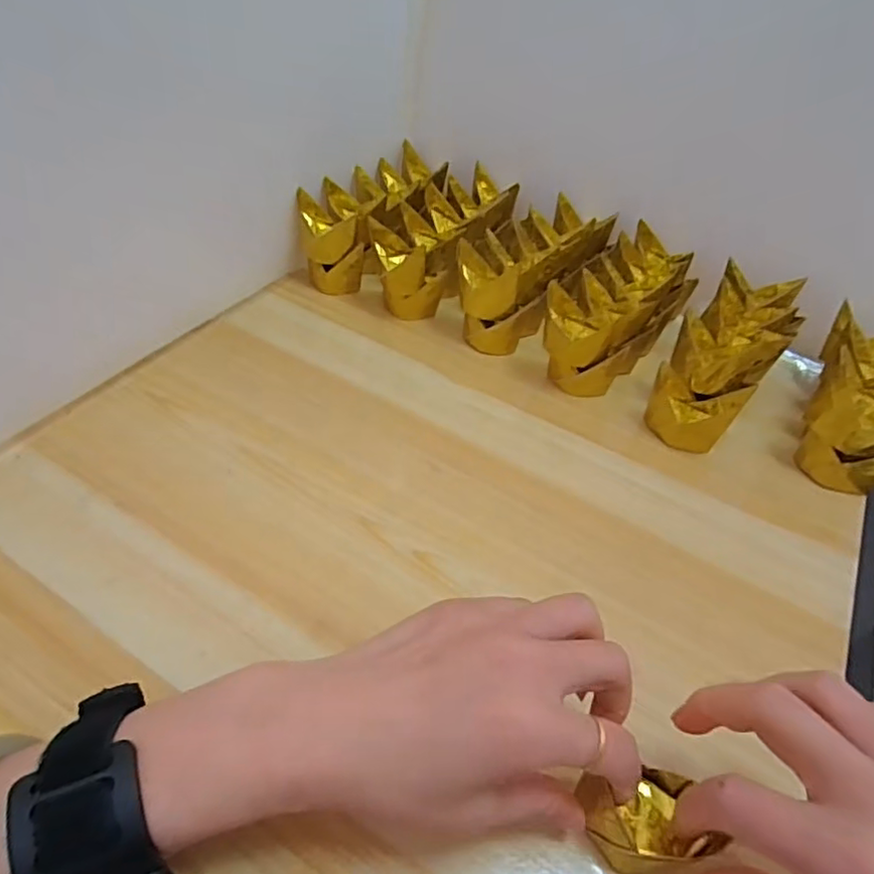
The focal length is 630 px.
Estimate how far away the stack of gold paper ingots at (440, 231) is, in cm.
53.3
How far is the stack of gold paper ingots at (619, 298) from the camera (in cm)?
48.4
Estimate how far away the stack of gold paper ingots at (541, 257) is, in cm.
50.7
